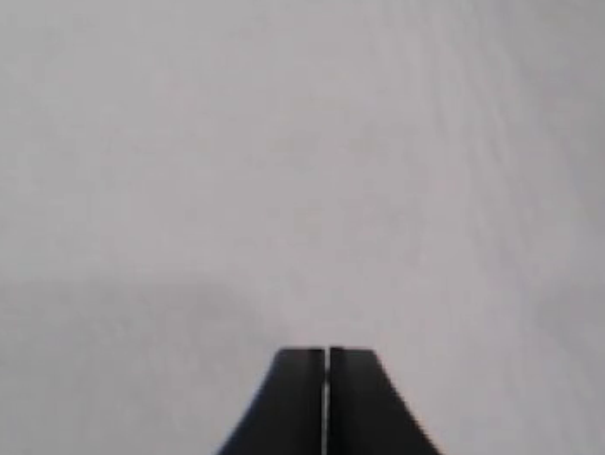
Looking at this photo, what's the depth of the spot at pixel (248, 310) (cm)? I'd say 20.6 cm.
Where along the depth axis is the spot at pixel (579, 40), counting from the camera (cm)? About 28.7 cm.
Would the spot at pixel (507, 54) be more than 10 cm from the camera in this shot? yes
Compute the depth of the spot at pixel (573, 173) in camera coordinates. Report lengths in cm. That's 25.6 cm.
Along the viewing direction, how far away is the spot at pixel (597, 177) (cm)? 25.7 cm.
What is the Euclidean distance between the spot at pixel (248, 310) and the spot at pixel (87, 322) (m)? The distance is about 0.037 m.
